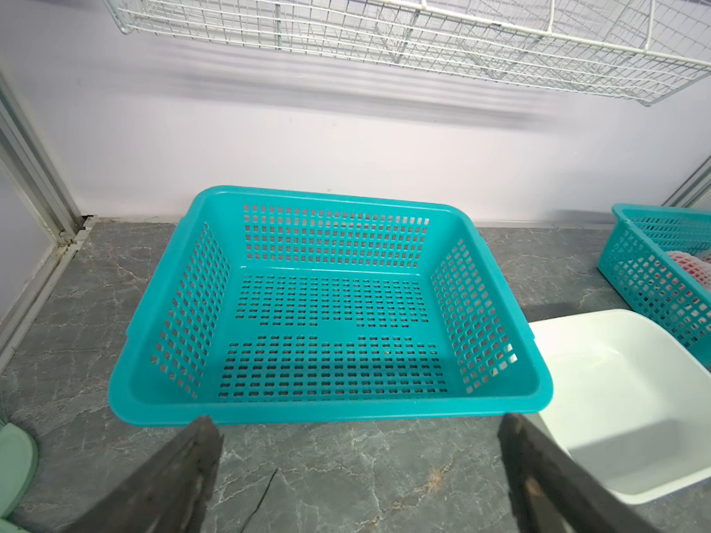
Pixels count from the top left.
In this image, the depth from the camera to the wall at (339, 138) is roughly 18.3 in.
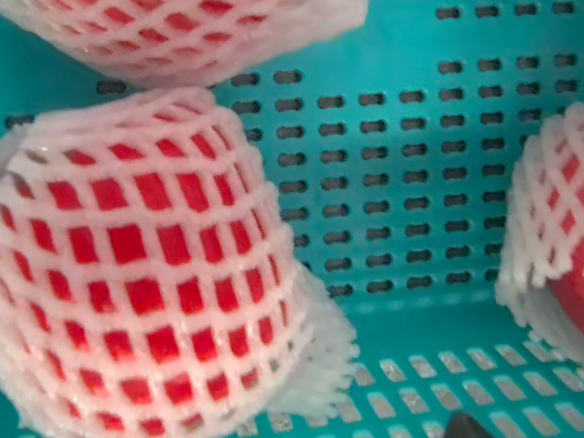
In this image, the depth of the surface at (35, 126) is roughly 4.5 in.
